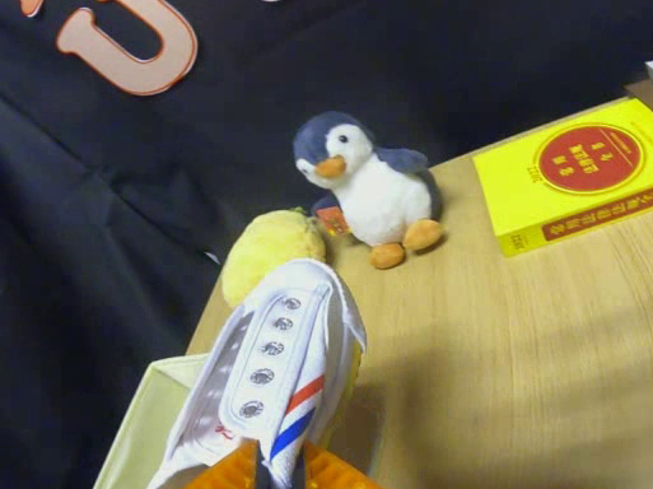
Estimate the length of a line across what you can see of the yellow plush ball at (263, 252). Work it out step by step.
Actual size ≈ 16.2 cm
Opposite edges: (220, 275), (316, 225)
Size in pixels = sqrt((316 - 220)^2 + (275 - 225)^2) = 108 px
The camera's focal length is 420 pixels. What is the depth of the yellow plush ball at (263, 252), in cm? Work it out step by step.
Distance from the camera = focal length * actual size / size in pixels = 420 * 16.2 / 108 = 63.0 cm
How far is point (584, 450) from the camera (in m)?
0.232
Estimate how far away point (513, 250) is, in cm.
40.9
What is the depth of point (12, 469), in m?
0.743
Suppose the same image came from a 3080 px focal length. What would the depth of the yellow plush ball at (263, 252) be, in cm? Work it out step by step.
Distance from the camera = focal length * actual size / size in pixels = 3080 * 16.2 / 108 = 462.0 cm
